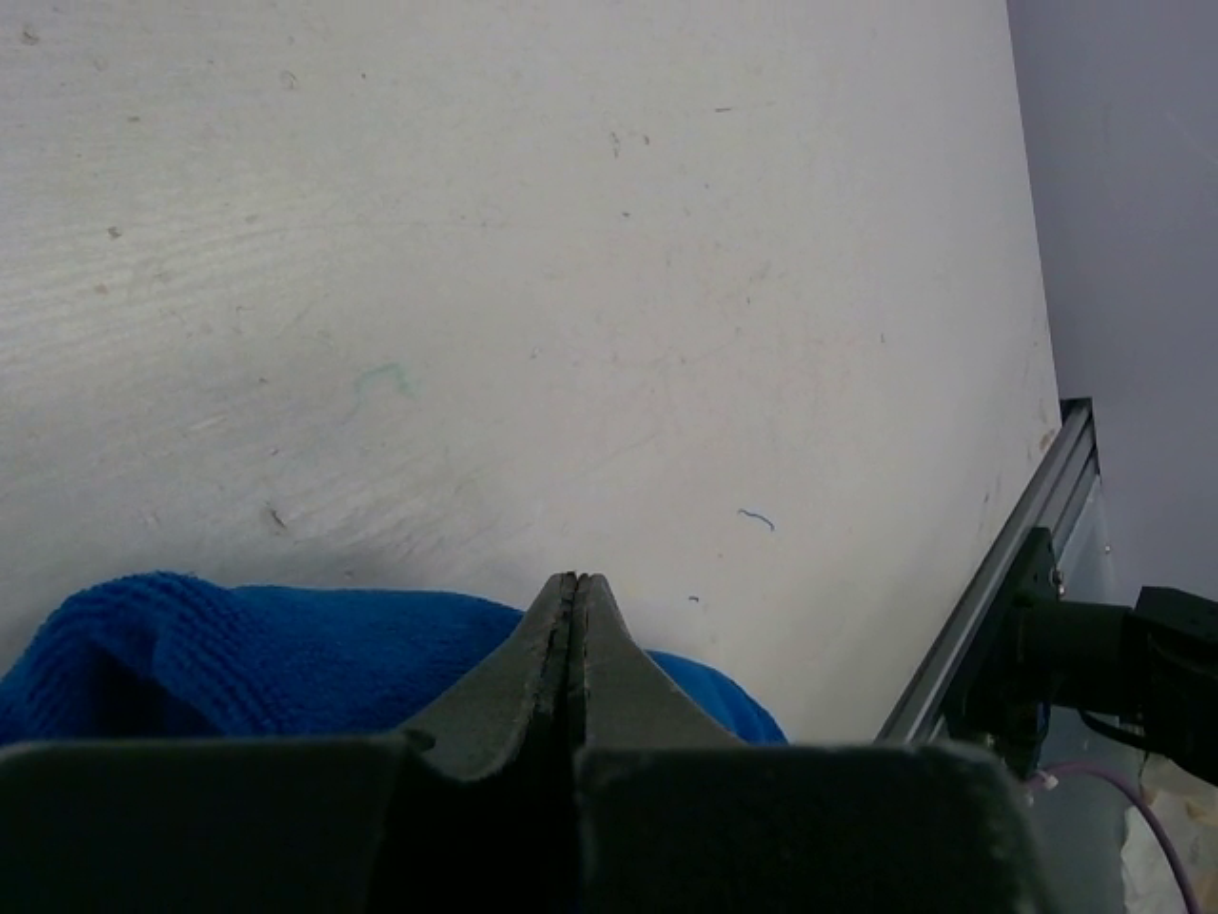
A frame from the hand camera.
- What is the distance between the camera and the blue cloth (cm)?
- roughly 11.2 centimetres
